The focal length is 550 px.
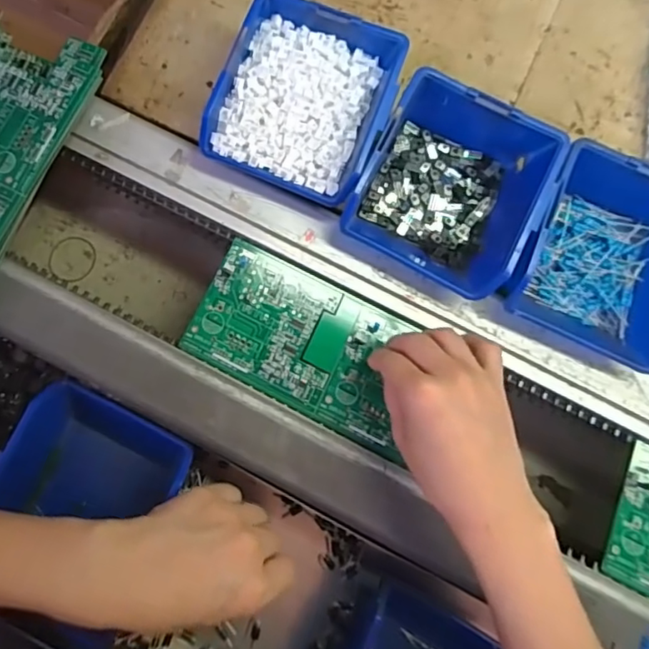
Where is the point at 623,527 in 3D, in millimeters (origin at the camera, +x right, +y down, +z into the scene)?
(199, 133, 450)

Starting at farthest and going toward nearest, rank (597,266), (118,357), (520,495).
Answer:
(597,266) > (118,357) > (520,495)

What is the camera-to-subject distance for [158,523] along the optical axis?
324 mm

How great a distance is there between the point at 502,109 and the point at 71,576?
0.397m

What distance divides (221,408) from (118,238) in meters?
0.214

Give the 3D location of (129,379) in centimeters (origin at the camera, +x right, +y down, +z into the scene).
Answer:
(-14.0, 3.7, 37.7)

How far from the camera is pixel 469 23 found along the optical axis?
458 millimetres

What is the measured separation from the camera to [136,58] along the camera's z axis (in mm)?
407

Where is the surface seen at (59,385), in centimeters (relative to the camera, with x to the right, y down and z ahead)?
(-19.4, 4.3, 37.8)

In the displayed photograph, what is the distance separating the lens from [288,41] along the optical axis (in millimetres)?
379

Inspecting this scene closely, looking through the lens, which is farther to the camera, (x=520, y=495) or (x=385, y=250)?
(x=385, y=250)

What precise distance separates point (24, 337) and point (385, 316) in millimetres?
264

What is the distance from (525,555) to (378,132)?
0.266 metres

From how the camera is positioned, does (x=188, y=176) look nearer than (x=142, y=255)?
Yes

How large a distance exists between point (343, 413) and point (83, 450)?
20.8 cm

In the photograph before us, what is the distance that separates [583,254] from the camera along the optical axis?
457 mm

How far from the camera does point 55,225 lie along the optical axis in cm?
47.7

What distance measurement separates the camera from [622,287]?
1.505ft

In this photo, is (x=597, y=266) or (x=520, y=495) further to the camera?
(x=597, y=266)

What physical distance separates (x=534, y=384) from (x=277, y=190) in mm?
238

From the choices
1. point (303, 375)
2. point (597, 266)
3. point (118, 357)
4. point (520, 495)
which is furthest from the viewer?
point (597, 266)

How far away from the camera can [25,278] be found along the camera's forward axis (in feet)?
1.197

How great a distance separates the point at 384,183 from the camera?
435 mm
